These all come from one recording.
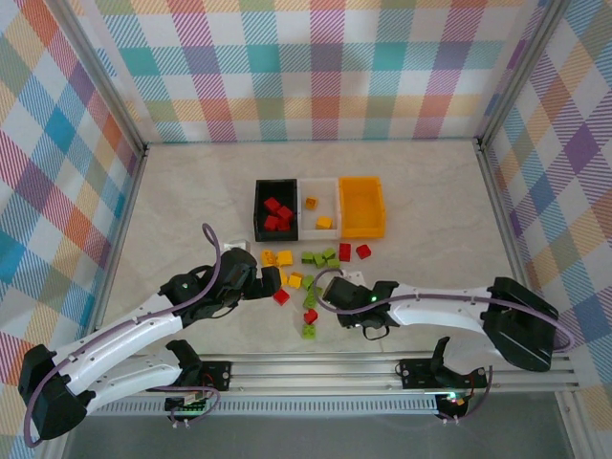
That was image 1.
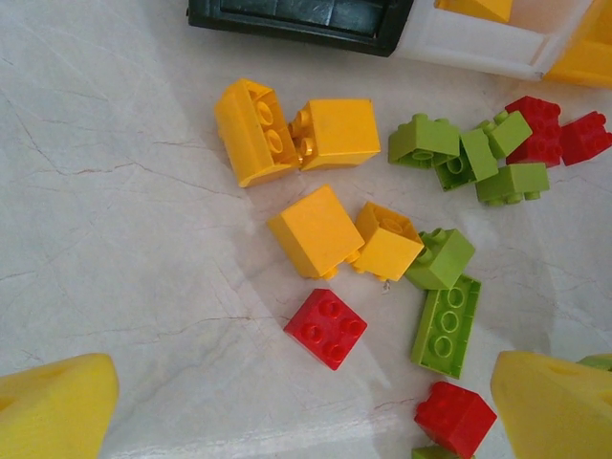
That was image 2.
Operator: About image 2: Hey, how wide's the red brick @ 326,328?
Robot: Width-wise, the red brick @ 326,328 comes in at 3.5 centimeters.
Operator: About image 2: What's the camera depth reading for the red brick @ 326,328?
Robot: The scene depth at the red brick @ 326,328 is 19.9 centimeters.
